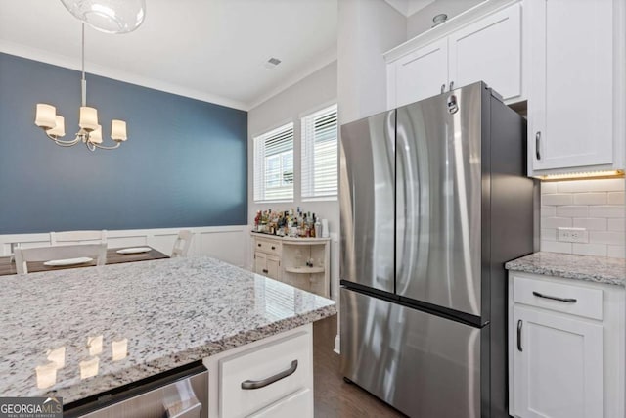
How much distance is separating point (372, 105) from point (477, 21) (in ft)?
2.72

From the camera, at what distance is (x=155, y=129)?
13.9ft

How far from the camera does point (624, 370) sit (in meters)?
1.23

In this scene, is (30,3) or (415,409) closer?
(415,409)

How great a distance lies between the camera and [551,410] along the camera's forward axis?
140cm

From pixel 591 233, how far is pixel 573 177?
350 mm

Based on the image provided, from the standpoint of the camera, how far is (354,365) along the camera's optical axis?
6.23 feet

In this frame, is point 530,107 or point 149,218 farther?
point 149,218

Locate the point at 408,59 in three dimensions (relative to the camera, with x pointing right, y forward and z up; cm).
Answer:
(74, 222, 117)

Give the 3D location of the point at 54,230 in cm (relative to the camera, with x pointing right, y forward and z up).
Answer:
(-319, 350, -26)

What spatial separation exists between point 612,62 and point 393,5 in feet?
5.60

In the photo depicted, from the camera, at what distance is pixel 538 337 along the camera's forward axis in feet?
4.71

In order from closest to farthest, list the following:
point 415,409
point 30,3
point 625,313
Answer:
point 625,313 → point 415,409 → point 30,3

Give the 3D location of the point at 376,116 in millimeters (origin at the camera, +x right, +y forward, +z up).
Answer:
(400, 1801, 583)

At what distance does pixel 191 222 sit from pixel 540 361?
4.42m

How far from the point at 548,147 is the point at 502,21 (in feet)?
2.71

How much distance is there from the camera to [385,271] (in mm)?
1725

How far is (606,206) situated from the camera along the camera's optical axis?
167cm

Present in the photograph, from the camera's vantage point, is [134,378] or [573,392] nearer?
[134,378]

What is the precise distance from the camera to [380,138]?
70.0 inches

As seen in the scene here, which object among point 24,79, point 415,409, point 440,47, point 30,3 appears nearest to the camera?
point 415,409

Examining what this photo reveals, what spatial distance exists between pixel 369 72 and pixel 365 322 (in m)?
1.88

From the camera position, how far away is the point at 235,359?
2.01ft
